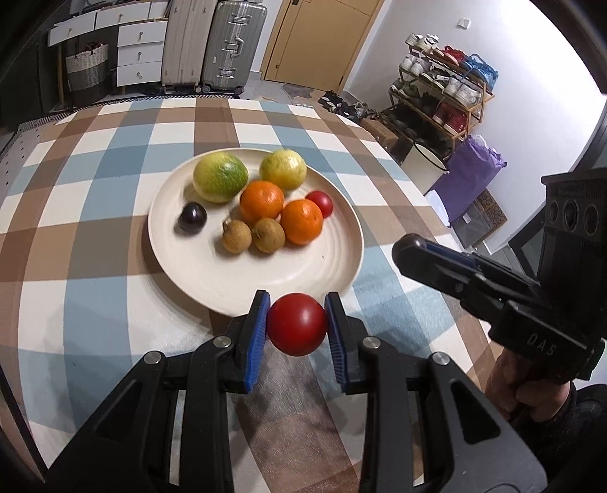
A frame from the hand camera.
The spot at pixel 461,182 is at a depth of 125 cm.
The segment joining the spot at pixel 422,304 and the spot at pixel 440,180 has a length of 147 cm.
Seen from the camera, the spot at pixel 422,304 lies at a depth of 27 cm.
